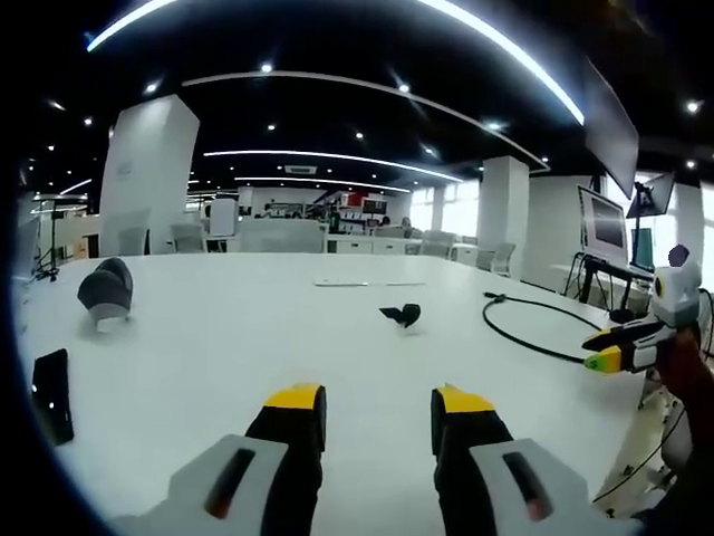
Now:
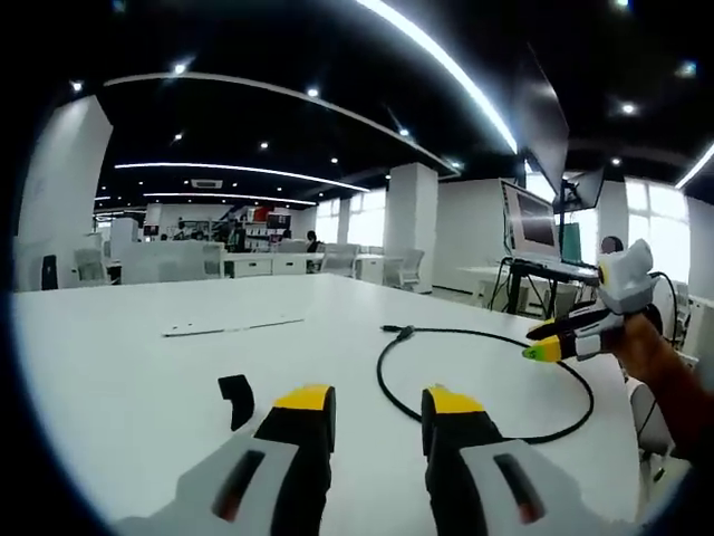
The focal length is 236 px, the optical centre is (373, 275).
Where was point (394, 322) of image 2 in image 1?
[492, 291]
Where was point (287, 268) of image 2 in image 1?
[387, 250]
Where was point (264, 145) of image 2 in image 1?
[359, 136]
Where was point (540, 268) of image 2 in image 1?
[604, 264]
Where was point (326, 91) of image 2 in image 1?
[415, 86]
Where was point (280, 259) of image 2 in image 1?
[380, 242]
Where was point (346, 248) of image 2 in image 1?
[441, 236]
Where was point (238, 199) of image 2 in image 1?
[332, 184]
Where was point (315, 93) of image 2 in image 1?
[405, 88]
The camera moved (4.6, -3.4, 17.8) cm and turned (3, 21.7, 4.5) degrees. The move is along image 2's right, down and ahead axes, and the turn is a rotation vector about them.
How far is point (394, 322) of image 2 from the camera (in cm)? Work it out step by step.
Same point in image 1: (492, 291)
Lens distortion: too large to triangulate
Depth by eye ≈ 50.9 cm
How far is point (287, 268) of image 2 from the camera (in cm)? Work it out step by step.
Same point in image 1: (387, 250)
Lens distortion: small
Without the rotation = (387, 250) rotated by (-3, -21.7, -4.5) degrees = (293, 264)
Parallax in x = 293 - 287 = 6 px, too small to triangulate
Depth by eye ≈ 245.3 cm
